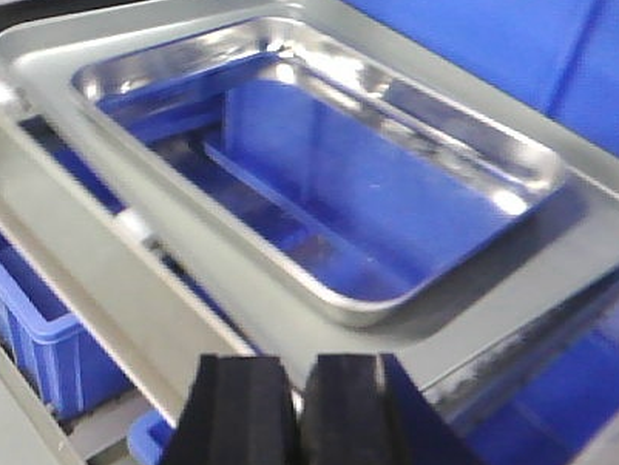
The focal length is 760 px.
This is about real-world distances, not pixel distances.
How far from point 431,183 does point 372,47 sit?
0.448 ft

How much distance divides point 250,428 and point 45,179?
313 millimetres

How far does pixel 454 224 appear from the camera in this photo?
0.403 metres

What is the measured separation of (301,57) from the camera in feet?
1.675

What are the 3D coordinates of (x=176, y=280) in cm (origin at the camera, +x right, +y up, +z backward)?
(-5.7, -2.0, -32.5)

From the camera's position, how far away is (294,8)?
559 millimetres

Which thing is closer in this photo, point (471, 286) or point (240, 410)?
point (240, 410)

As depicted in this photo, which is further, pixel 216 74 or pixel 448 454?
pixel 216 74

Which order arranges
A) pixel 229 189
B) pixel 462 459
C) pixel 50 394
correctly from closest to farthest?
pixel 462 459 → pixel 229 189 → pixel 50 394

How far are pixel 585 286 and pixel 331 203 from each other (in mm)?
135

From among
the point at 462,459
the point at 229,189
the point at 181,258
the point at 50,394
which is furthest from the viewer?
the point at 50,394

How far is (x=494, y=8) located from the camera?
0.458 m

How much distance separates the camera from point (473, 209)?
0.413 meters

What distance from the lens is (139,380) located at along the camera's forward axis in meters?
0.352

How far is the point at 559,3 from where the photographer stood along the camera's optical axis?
42.5 centimetres

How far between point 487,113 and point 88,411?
0.602 metres

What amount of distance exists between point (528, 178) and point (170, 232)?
0.200 meters

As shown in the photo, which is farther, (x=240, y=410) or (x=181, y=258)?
(x=181, y=258)

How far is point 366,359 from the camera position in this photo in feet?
0.370

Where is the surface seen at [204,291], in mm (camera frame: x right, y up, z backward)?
(-47, -26, -341)

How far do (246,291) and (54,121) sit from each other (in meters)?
0.170

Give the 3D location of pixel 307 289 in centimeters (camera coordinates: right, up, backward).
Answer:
(-0.1, -2.4, -32.7)

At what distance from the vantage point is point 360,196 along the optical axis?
0.420m
